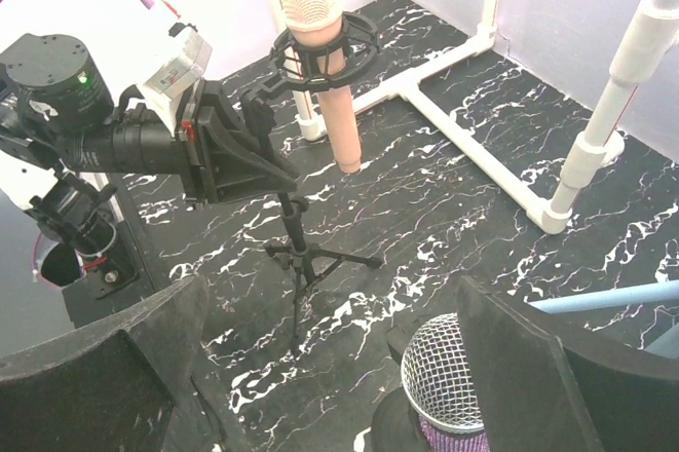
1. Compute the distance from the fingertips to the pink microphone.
Around 26.4 cm
